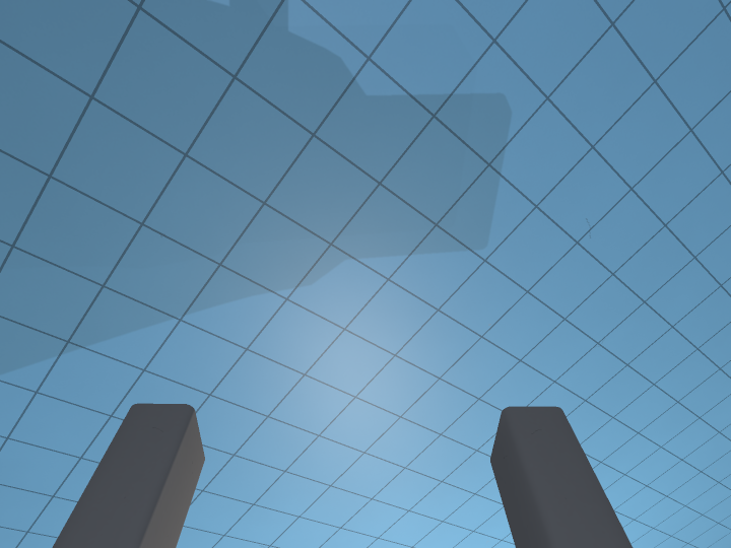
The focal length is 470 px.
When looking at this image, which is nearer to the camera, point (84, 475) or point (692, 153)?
point (692, 153)

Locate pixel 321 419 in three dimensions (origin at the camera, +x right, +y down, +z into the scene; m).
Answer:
(-0.022, 0.074, 0.239)

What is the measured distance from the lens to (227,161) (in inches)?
6.46

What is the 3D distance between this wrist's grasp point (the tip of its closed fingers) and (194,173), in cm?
11.4

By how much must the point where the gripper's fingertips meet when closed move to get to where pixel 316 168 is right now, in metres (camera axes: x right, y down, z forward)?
(-0.015, -0.069, 0.082)

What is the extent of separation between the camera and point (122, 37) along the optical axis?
139 millimetres

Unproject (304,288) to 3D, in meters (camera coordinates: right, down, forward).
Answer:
(-0.026, 0.006, 0.197)

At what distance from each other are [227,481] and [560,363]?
189mm

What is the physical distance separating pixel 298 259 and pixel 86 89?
9.0 centimetres

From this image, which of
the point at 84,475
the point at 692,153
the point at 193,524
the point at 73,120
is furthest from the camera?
the point at 193,524

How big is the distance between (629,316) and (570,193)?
0.089 m

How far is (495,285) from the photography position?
0.216 meters

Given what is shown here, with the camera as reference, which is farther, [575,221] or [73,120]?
[575,221]

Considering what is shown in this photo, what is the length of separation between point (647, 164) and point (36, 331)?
0.257 meters

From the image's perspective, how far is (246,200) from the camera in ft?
0.566

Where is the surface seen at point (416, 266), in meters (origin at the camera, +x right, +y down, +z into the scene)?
(0.022, -0.003, 0.202)

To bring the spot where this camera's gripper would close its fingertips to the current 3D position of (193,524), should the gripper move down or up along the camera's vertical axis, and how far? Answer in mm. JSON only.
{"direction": "down", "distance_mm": 109}

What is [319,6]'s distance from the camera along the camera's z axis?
0.476 feet

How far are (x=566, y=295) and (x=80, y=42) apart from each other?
21.7cm

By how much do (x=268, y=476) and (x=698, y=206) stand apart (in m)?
0.251

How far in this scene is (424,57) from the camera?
0.521ft

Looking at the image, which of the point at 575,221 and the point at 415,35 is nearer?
the point at 415,35

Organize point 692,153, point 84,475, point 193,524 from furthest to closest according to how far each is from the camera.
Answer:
1. point 193,524
2. point 84,475
3. point 692,153

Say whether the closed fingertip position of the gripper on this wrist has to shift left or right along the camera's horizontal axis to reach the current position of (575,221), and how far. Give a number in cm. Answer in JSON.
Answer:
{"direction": "right", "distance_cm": 9.5}

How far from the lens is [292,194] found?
0.175 metres

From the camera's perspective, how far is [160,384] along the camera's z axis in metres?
0.208

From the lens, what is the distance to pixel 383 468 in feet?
0.886
